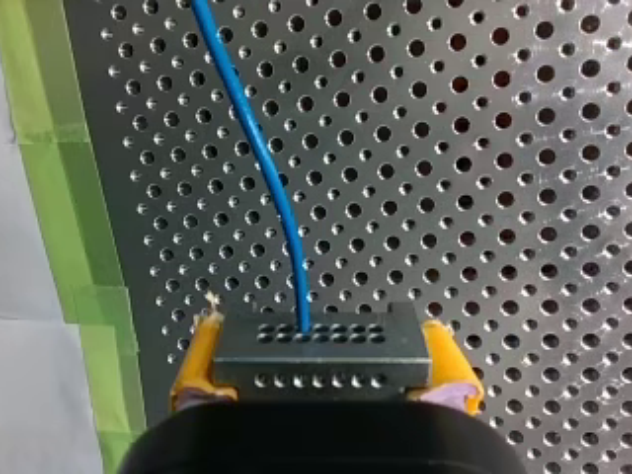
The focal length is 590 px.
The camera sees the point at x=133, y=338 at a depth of 15.3 inches.
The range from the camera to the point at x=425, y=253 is 12.9 inches.
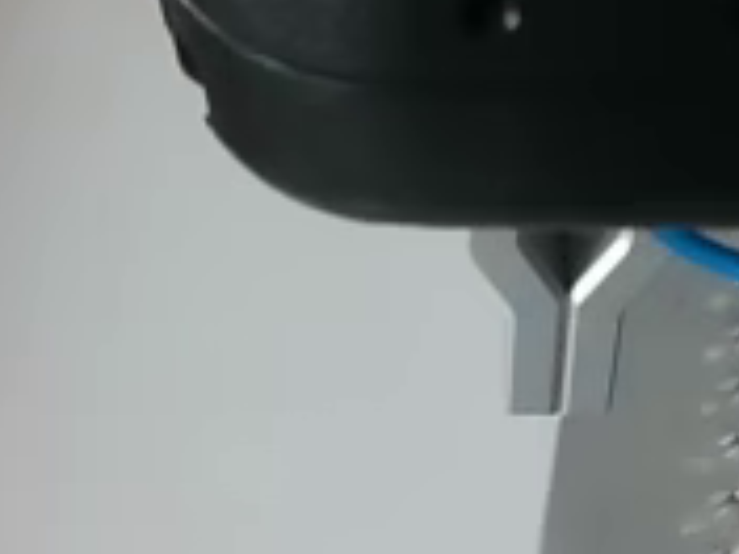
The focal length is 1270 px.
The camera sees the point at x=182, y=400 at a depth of 19.9 inches.
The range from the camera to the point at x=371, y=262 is 19.8 inches.
